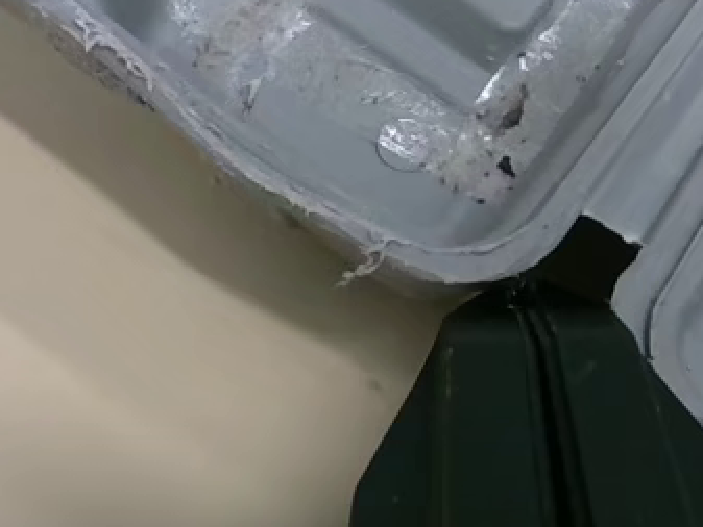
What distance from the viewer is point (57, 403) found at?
0.117 m

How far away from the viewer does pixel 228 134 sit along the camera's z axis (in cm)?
9.5

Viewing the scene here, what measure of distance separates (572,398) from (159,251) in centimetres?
7.5

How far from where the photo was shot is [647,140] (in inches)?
3.55

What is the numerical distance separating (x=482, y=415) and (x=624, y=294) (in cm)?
2.8

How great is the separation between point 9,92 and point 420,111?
6.6 cm

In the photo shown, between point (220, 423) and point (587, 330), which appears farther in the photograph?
point (220, 423)

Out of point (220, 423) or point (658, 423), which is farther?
point (220, 423)

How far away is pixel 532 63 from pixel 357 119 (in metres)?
0.025

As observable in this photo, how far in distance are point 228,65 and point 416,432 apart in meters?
0.061

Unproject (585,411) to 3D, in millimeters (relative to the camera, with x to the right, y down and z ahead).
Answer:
(19, 12, 64)

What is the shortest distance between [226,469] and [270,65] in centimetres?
5.4

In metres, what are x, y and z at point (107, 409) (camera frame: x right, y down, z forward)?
(-0.033, 0.020, 0.117)

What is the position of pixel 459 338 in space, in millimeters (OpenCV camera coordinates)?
(10, 7, 76)

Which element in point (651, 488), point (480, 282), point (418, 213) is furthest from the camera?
point (418, 213)

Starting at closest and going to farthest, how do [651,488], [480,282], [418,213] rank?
[651,488], [480,282], [418,213]

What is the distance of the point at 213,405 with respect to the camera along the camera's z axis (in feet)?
0.380

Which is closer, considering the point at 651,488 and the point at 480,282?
the point at 651,488

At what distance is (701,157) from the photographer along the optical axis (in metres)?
0.091

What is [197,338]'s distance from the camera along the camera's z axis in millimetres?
119

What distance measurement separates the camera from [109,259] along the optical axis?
0.124 meters

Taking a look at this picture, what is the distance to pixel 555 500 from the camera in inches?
2.33

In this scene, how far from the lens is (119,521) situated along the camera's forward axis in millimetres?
111
